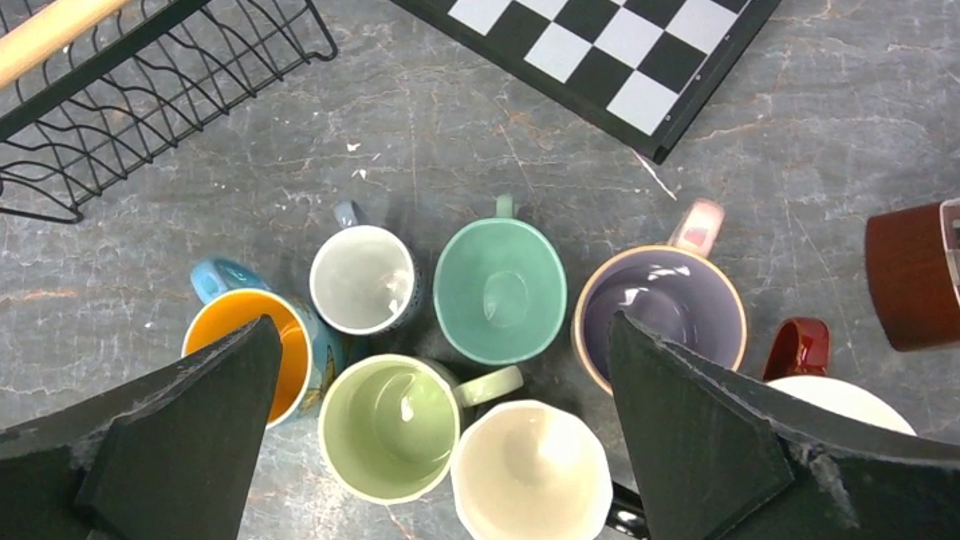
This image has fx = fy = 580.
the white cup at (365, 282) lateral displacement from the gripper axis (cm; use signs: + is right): -5.5
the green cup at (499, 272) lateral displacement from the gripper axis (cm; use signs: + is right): 4.0
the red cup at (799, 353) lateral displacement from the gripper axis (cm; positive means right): 20.1
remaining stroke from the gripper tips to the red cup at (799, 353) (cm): 8.6
